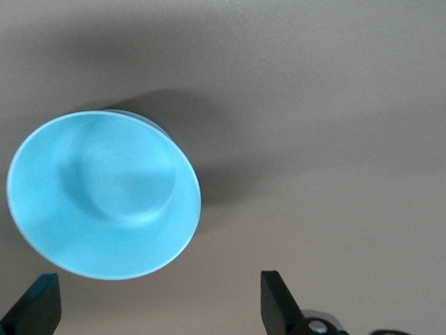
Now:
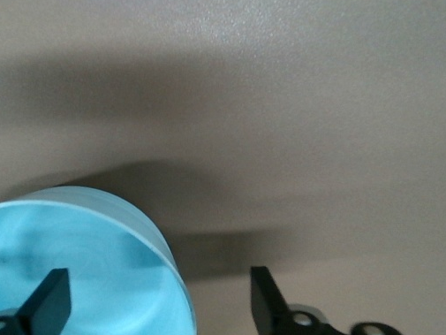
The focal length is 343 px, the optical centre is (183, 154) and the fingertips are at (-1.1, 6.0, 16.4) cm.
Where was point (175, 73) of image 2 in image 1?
[181, 24]
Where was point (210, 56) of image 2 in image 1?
[206, 9]
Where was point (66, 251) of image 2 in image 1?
[106, 158]
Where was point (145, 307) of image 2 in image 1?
[163, 200]
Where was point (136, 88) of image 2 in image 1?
[152, 36]
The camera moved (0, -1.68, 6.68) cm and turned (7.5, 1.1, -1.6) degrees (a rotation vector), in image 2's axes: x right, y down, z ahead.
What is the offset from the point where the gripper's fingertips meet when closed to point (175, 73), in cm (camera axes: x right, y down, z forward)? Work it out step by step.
In image 1: (181, 24)
Lens distortion: small
Without the rotation = (181, 24) rotated by (-7.5, -1.1, 1.6) degrees = (177, 73)
Shift in x = 177 − 175 = 2 px, too small to triangulate
Estimated depth ≈ 15.8 cm
Right of the camera = (x − centre x) × depth ÷ focal length = (175 − 183) × 15.8 ÷ 343 = -0.4 cm
Down from the camera = (y − centre y) × depth ÷ focal length = (73 − 154) × 15.8 ÷ 343 = -3.7 cm
From the fingertips = (right, down, depth) − fingertips = (-0.4, -3.7, 15.8) − (-1.1, 6.0, 16.4) = (0.7, -9.7, -0.6) cm
Between the fingers? no
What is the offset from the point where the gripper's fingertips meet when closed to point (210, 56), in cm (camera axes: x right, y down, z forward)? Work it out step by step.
In image 1: (206, 9)
Lens distortion: small
Without the rotation = (206, 9) rotated by (-7.5, -1.1, 1.6) degrees = (202, 60)
Shift in x = 202 − 210 = -8 px, too small to triangulate
Estimated depth ≈ 15.6 cm
Right of the camera = (x − centre x) × depth ÷ focal length = (210 − 183) × 15.6 ÷ 343 = 1.2 cm
Down from the camera = (y − centre y) × depth ÷ focal length = (56 − 154) × 15.6 ÷ 343 = -4.5 cm
From the fingertips = (right, down, depth) − fingertips = (1.2, -4.5, 15.6) − (-1.1, 6.0, 16.4) = (2.3, -10.5, -0.8) cm
Between the fingers? no
